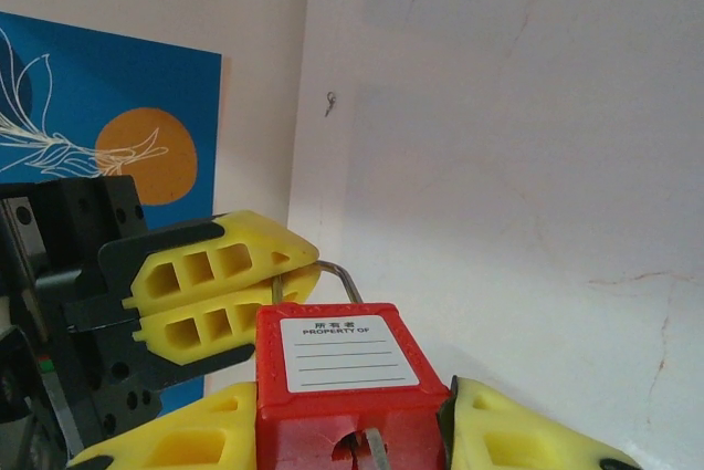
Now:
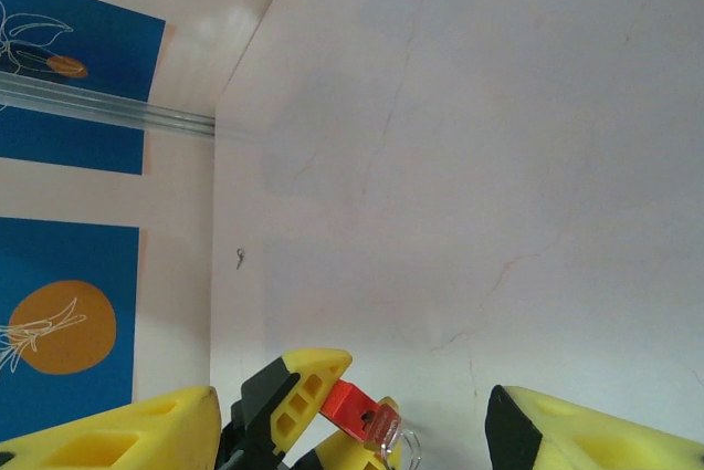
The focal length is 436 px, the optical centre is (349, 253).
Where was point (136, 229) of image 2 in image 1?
[219, 56]
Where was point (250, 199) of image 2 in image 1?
[348, 28]
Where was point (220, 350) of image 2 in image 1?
[299, 203]
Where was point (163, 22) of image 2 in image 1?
out of view
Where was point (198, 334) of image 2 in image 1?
[278, 182]
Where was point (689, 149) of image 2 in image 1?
out of view
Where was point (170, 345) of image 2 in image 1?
[250, 190]
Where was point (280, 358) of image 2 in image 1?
moved
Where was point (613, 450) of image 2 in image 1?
on the gripper
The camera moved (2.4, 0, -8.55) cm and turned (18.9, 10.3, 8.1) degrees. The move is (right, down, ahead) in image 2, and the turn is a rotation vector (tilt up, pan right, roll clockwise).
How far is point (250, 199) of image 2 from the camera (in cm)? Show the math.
Match in image 1: (348, 28)
Lens distortion: small
With the camera's turn undone = (348, 28) rotated by (-18.9, -10.3, -8.1) degrees = (253, 193)
Shift in y = 193 - 199 = -6 px, too small to triangulate
Estimated depth ≈ 65.3 cm
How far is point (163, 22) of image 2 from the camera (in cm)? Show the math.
Match in image 1: out of view, so can't triangulate
Estimated depth ≈ 65.9 cm
